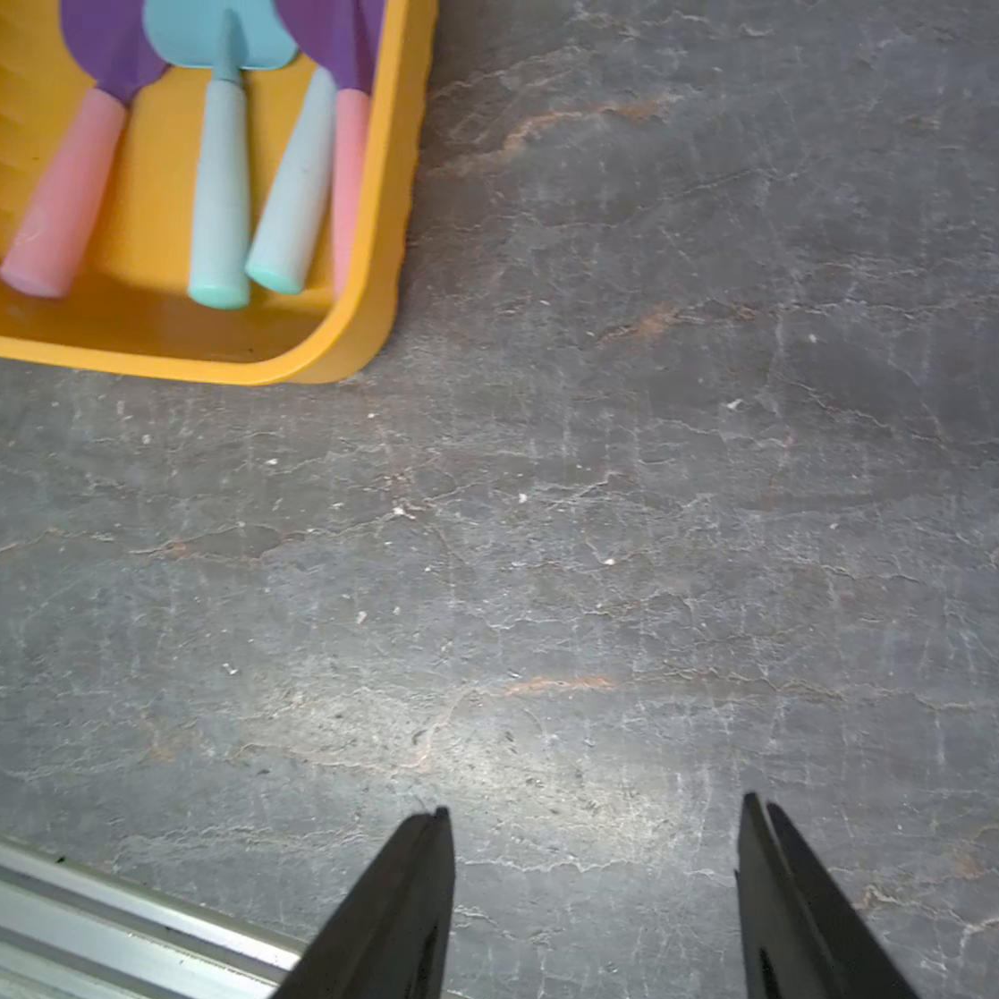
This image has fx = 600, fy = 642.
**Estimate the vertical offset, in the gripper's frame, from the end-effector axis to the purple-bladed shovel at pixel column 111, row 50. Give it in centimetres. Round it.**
15 cm up.

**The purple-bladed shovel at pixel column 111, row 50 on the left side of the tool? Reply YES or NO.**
YES

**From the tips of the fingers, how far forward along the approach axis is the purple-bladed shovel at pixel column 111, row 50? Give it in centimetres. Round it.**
About 31 cm.

